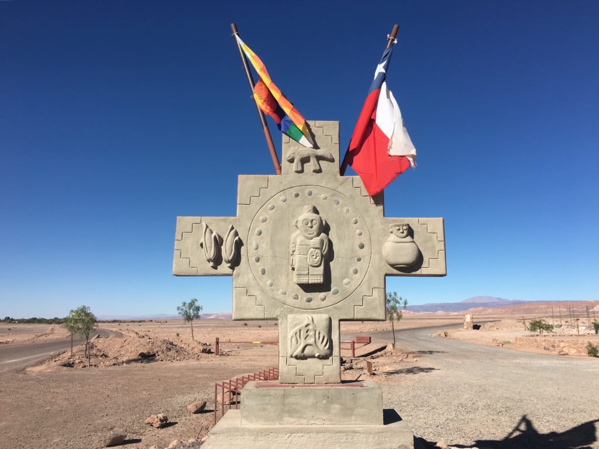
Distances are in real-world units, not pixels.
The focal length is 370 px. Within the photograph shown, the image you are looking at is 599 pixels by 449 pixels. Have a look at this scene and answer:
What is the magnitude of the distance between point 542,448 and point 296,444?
24.7ft

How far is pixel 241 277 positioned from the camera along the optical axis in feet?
21.4

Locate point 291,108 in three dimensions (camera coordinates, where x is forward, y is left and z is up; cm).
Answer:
(702, 16, 218)

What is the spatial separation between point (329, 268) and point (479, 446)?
21.8 feet

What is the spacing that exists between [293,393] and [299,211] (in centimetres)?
299

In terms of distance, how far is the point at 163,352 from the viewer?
92.7 ft

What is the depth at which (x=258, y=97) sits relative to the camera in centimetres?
752

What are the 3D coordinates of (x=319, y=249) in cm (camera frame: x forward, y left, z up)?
(634, -34, -42)

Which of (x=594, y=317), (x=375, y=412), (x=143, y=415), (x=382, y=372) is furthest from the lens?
(x=594, y=317)

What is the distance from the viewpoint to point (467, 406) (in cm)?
1311

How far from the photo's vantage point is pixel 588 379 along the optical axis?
17734mm

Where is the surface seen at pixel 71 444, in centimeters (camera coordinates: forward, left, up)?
(1054, 642, -619)

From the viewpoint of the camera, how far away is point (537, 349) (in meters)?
30.5

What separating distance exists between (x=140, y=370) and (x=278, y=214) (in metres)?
20.4

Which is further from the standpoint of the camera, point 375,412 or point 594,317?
point 594,317

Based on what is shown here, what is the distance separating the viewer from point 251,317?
6355mm

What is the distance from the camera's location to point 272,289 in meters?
6.44

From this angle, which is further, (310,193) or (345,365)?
(345,365)

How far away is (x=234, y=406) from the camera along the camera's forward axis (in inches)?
558

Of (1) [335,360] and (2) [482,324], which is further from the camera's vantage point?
(2) [482,324]

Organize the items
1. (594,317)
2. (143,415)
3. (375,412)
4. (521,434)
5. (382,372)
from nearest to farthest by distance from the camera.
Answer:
(375,412), (521,434), (143,415), (382,372), (594,317)

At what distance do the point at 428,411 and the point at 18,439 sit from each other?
1265cm

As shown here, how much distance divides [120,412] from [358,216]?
1240 cm
